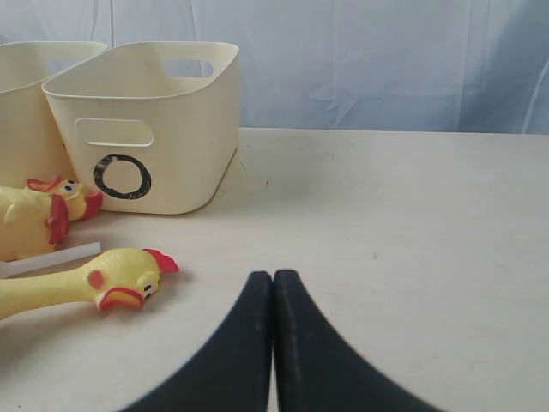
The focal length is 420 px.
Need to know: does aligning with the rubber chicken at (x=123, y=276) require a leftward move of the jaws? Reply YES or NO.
YES
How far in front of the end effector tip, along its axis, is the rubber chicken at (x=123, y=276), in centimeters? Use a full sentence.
The remaining forward travel before the fingers are even with the rubber chicken at (x=123, y=276) is 20.3 cm.
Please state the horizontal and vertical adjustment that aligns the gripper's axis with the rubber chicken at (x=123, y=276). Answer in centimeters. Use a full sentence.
To center the rubber chicken at (x=123, y=276) on the tool axis, the gripper moves 12.1 cm to the left and 11.9 cm down.
